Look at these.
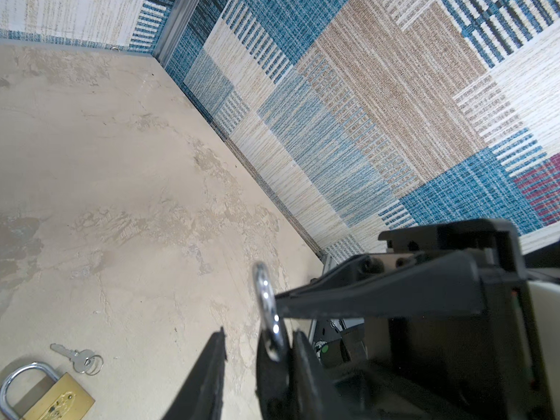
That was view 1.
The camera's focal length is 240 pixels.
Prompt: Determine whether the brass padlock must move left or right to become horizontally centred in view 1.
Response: right

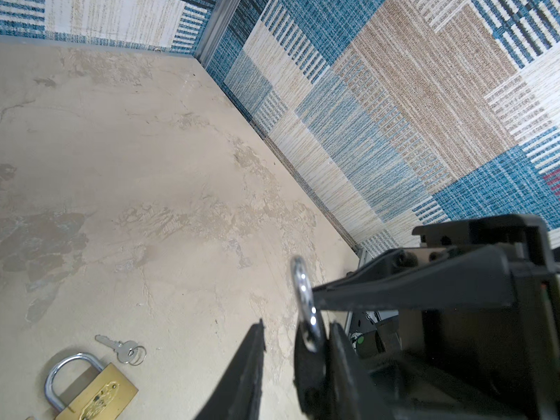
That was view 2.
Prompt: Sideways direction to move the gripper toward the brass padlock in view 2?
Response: left

